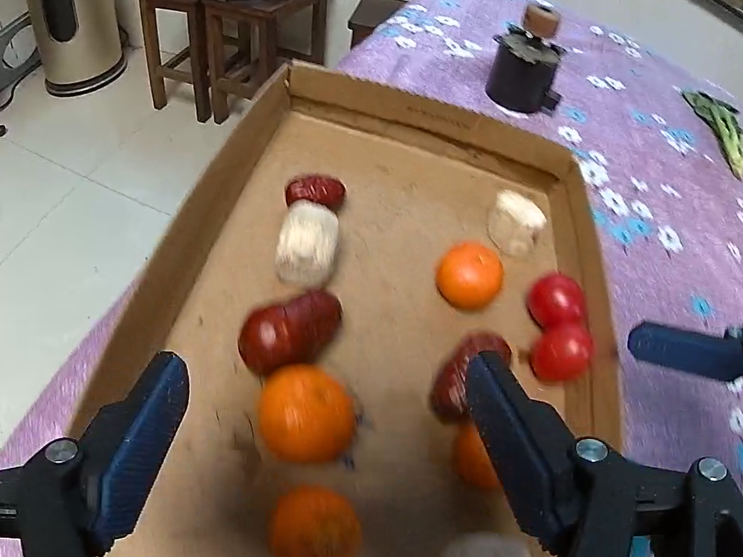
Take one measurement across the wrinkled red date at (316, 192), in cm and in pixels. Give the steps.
True span ≈ 3.2 cm
Edge pixels: (285, 189), (345, 195)
Span in pixels = √((345 − 285)² + (195 − 189)²) = 60 px
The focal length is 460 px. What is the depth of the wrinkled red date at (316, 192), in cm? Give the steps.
Depth = focal length × true span ÷ span in pixels = 460 × 3.2 ÷ 60 = 24.5 cm
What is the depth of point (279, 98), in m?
0.278
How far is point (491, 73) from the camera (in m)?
0.369
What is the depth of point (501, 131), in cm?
27.5
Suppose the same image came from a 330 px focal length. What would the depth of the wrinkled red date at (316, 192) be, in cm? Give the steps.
Depth = focal length × true span ÷ span in pixels = 330 × 3.2 ÷ 60 = 17.6 cm
